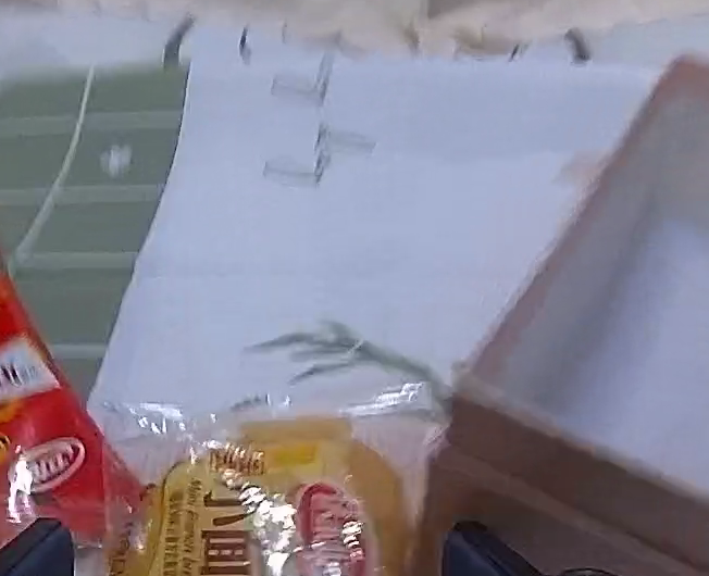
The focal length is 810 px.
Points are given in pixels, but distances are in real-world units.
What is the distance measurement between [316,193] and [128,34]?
0.204 meters

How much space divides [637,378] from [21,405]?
0.174 metres

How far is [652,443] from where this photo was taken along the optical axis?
20.8 cm

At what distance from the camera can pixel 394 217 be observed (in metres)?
0.284

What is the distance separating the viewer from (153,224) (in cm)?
27.9

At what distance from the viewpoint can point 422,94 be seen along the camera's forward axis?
338 mm

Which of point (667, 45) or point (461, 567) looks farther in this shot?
point (667, 45)

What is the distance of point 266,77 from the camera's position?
1.125ft

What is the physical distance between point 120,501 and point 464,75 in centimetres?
23.8

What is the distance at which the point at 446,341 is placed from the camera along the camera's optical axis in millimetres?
236

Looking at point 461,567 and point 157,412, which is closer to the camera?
point 461,567

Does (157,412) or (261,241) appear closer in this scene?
(157,412)

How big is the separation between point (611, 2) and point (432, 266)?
0.295 meters

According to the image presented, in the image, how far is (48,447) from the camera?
7.68 inches

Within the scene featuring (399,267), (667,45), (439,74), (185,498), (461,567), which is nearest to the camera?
(461,567)

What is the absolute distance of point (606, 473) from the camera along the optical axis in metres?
0.125

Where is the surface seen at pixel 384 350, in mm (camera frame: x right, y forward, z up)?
(9, 232, -18)

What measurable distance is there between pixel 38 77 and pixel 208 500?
0.260 metres

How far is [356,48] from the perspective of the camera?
40.0 cm

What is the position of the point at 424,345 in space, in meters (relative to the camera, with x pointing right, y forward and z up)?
(0.020, 0.234, -0.016)

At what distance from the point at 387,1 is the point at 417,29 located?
0.089ft

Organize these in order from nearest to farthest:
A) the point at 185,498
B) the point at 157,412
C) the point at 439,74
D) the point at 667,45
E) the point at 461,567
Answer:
the point at 461,567, the point at 185,498, the point at 157,412, the point at 439,74, the point at 667,45

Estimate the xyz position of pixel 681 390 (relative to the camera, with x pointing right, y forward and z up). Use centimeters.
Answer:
(9.6, 22.3, -2.8)
